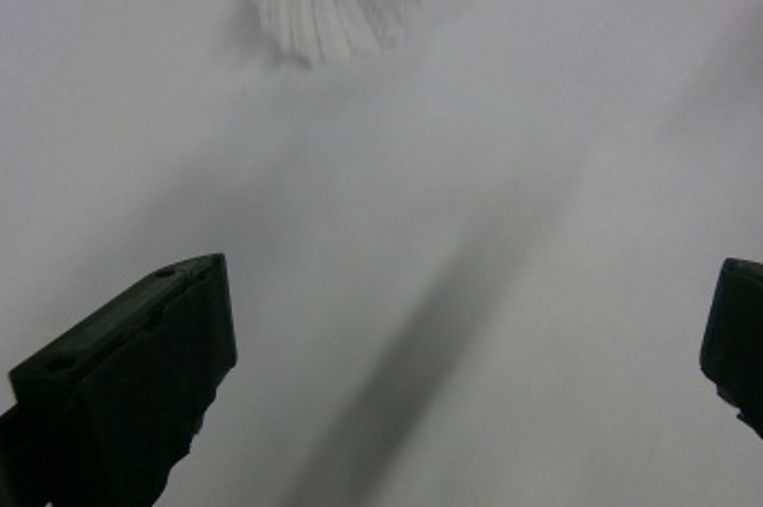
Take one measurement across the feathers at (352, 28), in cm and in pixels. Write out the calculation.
True size ≈ 5.6 cm
Opposite edges: (261, 28), (404, 28)
Size in the image = 404 − 261 = 143 px
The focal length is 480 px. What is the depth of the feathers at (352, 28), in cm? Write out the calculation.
Depth = focal length × true size ÷ size in the image = 480 × 5.6 ÷ 143 = 18.8 cm
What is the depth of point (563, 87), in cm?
19.5
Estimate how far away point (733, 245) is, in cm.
19.2
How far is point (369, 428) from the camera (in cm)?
16.8
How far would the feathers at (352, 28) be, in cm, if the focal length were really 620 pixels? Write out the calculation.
Depth = focal length × true size ÷ size in the image = 620 × 5.6 ÷ 143 = 24.3 cm
